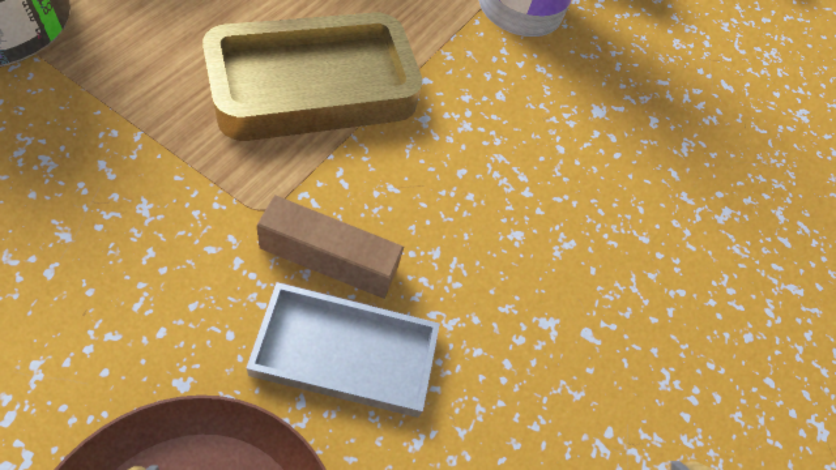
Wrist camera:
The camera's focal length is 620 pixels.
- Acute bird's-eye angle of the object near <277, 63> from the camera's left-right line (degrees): 17
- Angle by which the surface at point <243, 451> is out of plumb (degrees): 90
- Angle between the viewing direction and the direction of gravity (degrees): 31
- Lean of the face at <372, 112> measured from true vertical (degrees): 0
